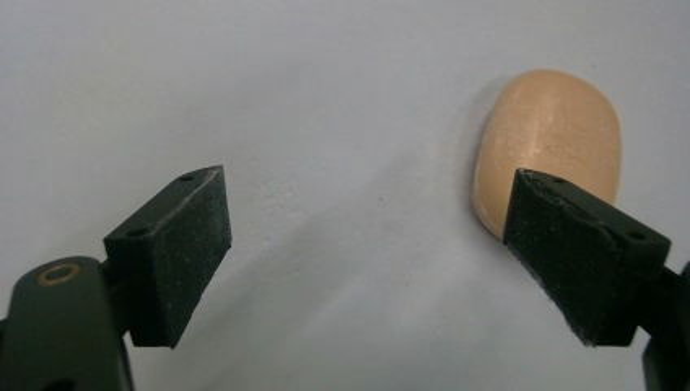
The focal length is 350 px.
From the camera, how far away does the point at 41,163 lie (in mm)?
139

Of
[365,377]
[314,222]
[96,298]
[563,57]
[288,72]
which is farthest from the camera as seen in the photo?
[563,57]

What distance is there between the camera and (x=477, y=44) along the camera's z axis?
198 mm

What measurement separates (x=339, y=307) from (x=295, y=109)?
9.1 centimetres

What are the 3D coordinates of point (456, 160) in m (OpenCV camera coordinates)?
(0.052, -0.017, 0.166)

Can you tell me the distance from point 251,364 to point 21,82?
155 millimetres

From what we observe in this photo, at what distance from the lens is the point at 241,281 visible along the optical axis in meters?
0.132

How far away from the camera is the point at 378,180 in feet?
0.514

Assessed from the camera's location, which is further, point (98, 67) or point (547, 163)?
point (98, 67)

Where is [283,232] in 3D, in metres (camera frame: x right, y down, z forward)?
(-0.025, 0.015, 0.142)

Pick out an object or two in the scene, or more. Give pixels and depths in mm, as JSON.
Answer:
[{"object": "smooth peach-coloured oval bar", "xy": [547, 139], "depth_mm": 144}]

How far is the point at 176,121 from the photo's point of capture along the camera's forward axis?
155 mm

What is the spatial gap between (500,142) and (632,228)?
0.278 ft

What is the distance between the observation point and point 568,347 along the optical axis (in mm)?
138

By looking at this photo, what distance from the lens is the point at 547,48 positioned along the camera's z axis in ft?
0.672

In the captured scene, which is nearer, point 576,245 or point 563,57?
point 576,245

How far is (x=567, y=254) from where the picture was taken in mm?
78

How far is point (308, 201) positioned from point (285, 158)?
0.073 ft
